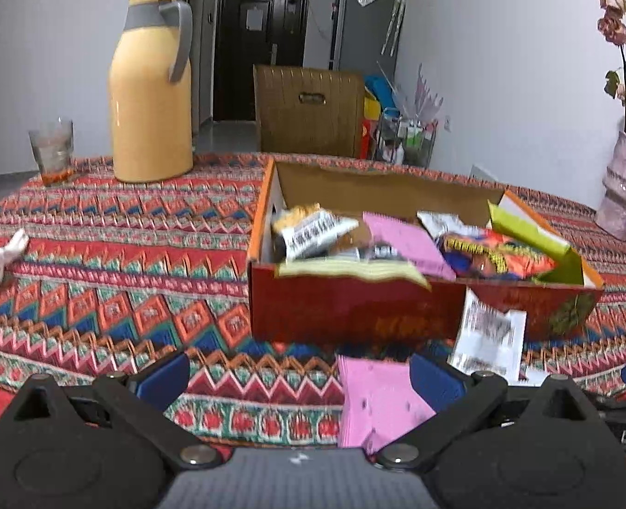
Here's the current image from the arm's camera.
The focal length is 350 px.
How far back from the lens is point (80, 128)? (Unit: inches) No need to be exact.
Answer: 91 in or so.
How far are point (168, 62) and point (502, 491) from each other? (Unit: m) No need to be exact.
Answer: Around 0.55 m, point to point.
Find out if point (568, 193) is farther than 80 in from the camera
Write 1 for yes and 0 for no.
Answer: 0
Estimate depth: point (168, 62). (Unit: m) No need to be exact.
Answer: Point (168, 62) sits about 0.42 m away.
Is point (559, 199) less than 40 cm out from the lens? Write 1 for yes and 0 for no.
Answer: 0
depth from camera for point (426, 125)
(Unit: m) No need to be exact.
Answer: Roughly 1.99 m.
